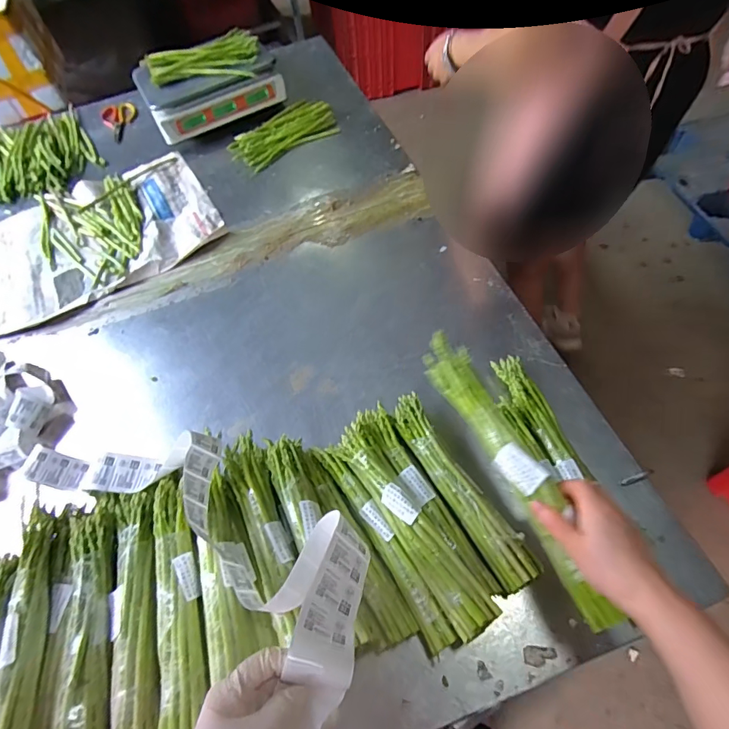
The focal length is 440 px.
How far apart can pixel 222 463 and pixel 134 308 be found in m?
0.39

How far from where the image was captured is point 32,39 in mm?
1407

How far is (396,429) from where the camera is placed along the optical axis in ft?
1.96

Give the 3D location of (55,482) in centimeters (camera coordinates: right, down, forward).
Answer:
(-44.8, 17.1, 63.2)

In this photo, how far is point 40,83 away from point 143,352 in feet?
4.38

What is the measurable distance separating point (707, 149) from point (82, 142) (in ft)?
6.78

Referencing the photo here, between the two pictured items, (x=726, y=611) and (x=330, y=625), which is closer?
(x=330, y=625)

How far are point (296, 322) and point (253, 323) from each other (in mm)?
76

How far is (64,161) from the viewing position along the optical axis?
1.04m

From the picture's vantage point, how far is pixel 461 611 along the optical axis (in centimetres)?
44.0

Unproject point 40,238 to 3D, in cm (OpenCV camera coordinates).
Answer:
(-67.8, -26.3, 91.4)

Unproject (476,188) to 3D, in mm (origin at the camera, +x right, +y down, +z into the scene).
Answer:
(239, -375, 930)

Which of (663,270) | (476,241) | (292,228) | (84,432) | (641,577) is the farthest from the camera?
(663,270)

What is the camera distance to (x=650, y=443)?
1.36 metres

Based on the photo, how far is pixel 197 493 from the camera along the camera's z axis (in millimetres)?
513

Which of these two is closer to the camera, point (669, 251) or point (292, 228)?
point (292, 228)

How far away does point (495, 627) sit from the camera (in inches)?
19.41

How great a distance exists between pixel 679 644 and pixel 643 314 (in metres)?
1.50

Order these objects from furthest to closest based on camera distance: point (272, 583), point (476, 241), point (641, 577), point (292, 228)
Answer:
point (476, 241), point (292, 228), point (272, 583), point (641, 577)

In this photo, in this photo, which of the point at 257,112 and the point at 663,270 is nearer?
the point at 257,112

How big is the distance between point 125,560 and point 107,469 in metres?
0.13

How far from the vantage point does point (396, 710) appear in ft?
1.52

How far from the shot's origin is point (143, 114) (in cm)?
113.0
